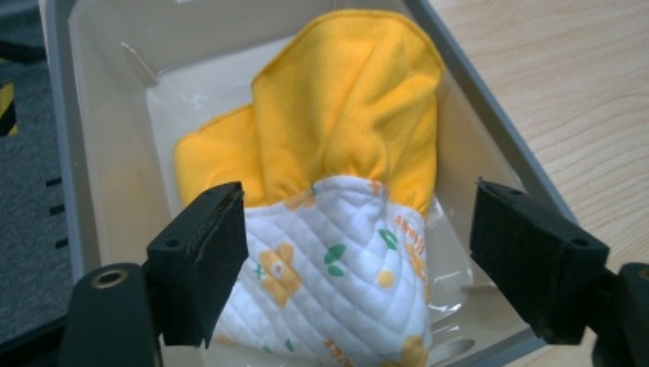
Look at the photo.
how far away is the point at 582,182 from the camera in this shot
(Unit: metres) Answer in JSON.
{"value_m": 0.239}
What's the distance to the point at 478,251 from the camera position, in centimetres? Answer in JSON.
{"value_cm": 9.7}
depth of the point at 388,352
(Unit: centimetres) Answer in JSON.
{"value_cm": 13.2}
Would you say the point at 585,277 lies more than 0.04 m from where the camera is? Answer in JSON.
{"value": true}
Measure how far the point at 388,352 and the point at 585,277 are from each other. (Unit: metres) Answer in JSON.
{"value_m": 0.085}
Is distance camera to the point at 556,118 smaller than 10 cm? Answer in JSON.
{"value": false}
